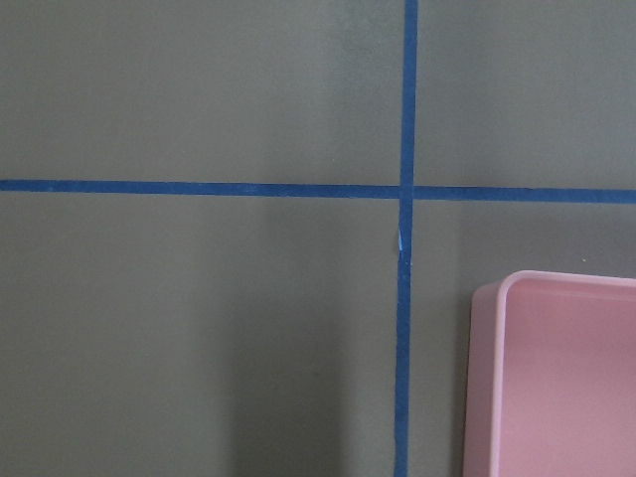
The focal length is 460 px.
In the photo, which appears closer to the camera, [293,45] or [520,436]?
[520,436]

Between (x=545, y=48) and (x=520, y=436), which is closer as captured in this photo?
(x=520, y=436)

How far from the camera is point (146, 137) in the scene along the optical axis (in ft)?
1.230

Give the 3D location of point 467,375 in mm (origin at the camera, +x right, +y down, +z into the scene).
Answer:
(108, 101, 334)

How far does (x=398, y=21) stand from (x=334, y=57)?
0.188 ft

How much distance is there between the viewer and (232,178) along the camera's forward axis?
36.5 cm

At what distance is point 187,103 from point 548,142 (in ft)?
0.924

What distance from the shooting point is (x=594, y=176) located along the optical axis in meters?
0.336

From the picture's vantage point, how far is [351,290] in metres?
0.348

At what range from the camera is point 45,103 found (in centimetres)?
38.7

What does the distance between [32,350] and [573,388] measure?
1.364ft

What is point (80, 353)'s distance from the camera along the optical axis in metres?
0.367

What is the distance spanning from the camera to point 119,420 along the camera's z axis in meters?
0.359

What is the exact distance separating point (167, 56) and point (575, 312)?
372mm

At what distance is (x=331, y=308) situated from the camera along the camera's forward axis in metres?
0.349

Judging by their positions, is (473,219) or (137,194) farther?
(137,194)

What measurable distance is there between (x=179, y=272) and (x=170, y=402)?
10.1 centimetres

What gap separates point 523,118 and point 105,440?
1.331 feet

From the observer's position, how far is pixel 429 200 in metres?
0.347

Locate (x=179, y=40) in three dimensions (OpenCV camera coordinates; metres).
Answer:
(-0.115, -0.162, 0.378)

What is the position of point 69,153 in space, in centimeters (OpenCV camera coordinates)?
(-20.8, -6.9, 38.1)
